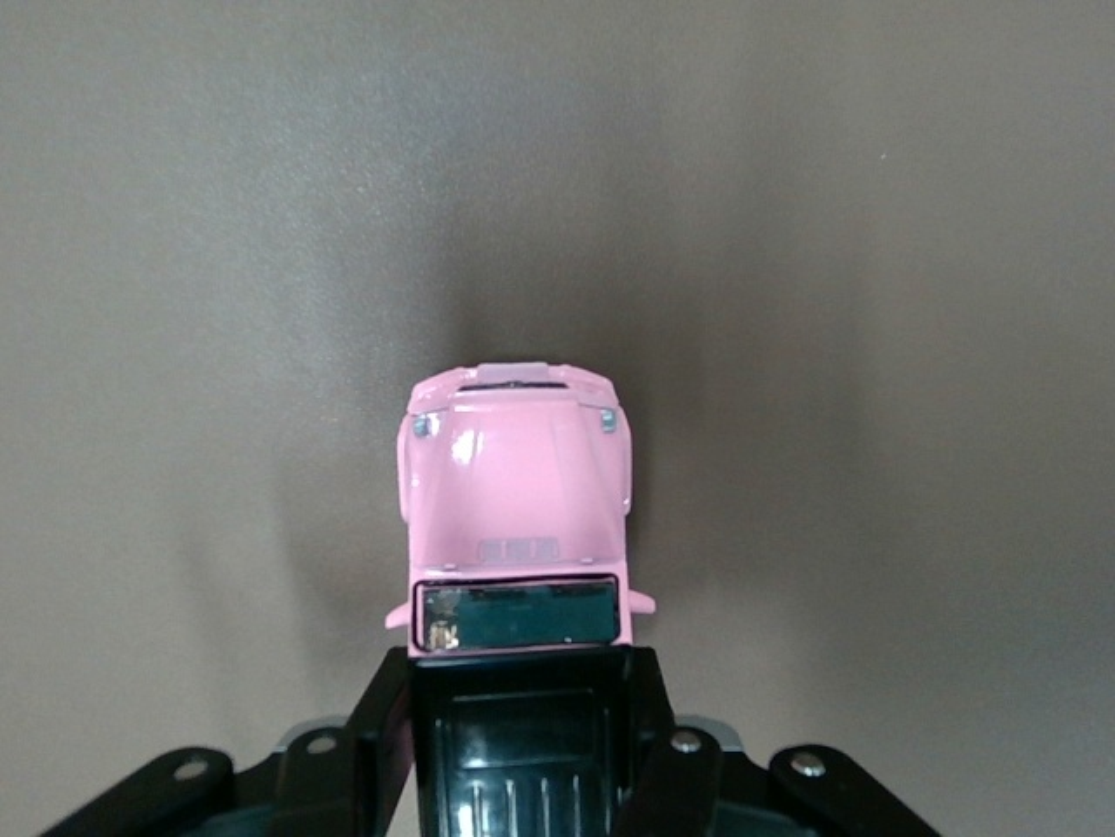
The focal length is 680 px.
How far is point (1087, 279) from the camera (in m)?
0.172
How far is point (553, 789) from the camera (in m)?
0.125
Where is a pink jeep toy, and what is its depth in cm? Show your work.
Pixel: (513, 449)
Opposite edges: (504, 365), (523, 647)
Size in the image = √((523 − 504)² + (647 − 365)²) = 283 px
Physical size ≈ 5.5 cm
Depth = focal length × physical size / size in the image = 680 × 5.5 / 283 = 13.2 cm
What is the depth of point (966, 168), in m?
0.163
